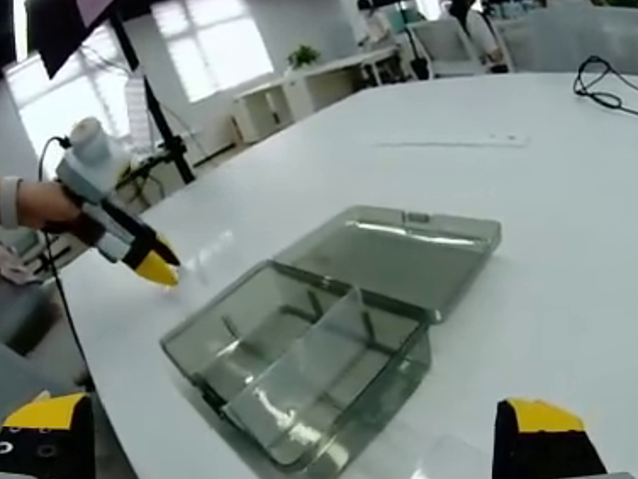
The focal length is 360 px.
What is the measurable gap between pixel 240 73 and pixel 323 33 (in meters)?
1.821

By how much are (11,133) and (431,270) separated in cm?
511.7

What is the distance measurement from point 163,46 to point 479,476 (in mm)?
5478

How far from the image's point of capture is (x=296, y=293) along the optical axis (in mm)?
294

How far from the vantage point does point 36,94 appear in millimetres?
3281

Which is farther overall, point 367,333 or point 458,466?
point 367,333

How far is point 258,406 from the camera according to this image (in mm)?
184

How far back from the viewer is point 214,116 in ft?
16.084

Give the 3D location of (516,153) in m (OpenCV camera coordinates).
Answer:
(0.270, -0.116, 0.426)

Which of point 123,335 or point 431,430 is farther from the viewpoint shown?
point 123,335

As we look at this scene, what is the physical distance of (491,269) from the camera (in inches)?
10.59

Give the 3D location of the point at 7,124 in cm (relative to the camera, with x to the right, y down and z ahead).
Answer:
(-393.4, -149.9, 311.8)

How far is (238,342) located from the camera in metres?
0.292

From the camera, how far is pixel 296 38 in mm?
5355

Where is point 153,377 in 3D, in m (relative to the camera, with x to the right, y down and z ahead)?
(-0.148, 0.126, 0.283)

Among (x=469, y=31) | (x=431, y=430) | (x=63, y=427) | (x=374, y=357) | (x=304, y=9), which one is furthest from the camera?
(x=304, y=9)

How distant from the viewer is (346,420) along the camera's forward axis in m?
0.154

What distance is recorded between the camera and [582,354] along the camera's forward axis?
0.561 ft

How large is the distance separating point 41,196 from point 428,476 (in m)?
0.404

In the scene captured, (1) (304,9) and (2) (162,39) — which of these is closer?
(2) (162,39)

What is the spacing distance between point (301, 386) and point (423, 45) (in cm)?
228.4

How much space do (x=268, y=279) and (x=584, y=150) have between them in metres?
0.433

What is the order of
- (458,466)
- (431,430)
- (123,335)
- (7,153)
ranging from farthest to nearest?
(7,153), (123,335), (431,430), (458,466)
